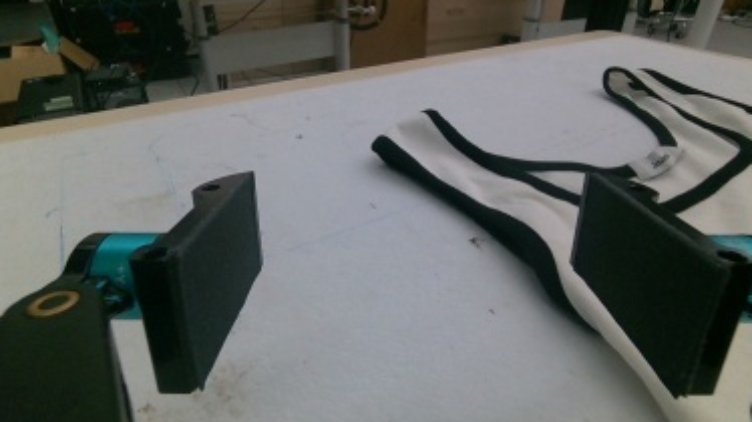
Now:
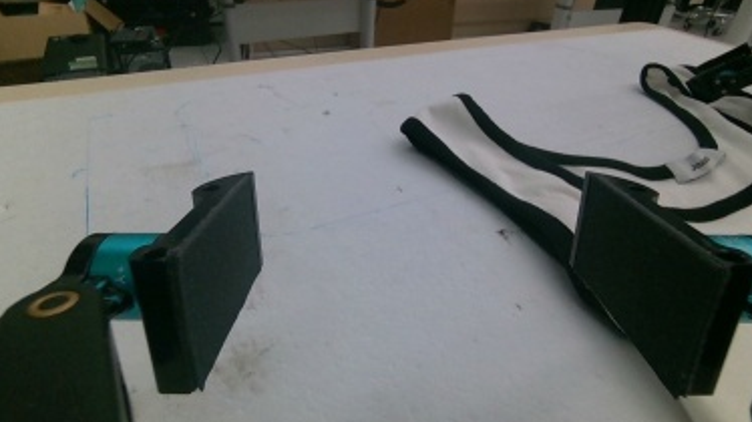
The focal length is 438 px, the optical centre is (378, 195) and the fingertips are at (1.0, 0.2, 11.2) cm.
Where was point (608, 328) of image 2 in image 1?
[580, 328]
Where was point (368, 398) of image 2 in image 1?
[347, 412]
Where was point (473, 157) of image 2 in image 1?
[443, 170]
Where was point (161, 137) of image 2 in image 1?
[136, 171]
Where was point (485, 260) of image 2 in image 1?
[458, 268]
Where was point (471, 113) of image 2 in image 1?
[439, 128]
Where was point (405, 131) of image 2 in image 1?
[376, 149]
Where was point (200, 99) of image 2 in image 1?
[174, 131]
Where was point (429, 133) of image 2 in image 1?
[399, 150]
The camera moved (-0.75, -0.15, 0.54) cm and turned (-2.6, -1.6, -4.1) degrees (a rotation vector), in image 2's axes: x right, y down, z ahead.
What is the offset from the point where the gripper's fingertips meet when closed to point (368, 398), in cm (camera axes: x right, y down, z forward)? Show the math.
Match in image 1: (347, 412)
Lens distortion: small
Corrected for the turn = (347, 412) rotated by (2.6, 1.6, 4.1) degrees = (345, 385)
Shift in x = 345 - 368 = -23 px
Pixels from centre = 345 - 378 = -33 px
Depth = (focal length * move right - pixels from centre * move ahead) / shift = (438 * (-0.75) - (-33) * 0.54) / (-23) = (-328.5 - (-17.82)) / (-23) = -310.68 / (-23) = 13.5 cm
Right of the camera = (x - centre x) * depth / focal length = (368 - 378) * 13.5 / 438 = -0.3 cm
Down from the camera = (y - centre y) * depth / focal length = (398 - 195) * 13.5 / 438 = 6.3 cm
Offset = (right, down, depth) - fingertips = (-0.3, 6.3, 13.5) - (1.0, 0.2, 11.2) = (-1.3, 6.1, 2.3) cm
Between the fingers? no
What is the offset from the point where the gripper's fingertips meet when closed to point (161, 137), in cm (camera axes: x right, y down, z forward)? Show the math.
Match in image 1: (136, 171)
Lens distortion: small
Corrected for the turn = (136, 171) rotated by (2.6, 1.6, 4.1) degrees = (154, 135)
Shift in x = 154 - 161 = -7 px, too small to triangulate
Estimated depth ~ 26.3 cm
Right of the camera = (x - centre x) * depth / focal length = (161 - 378) * 26.3 / 438 = -13.0 cm
Down from the camera = (y - centre y) * depth / focal length = (137 - 195) * 26.3 / 438 = -3.5 cm
Offset = (right, down, depth) - fingertips = (-13.0, -3.5, 26.3) - (1.0, 0.2, 11.2) = (-14.0, -3.7, 15.1) cm
Between the fingers? no
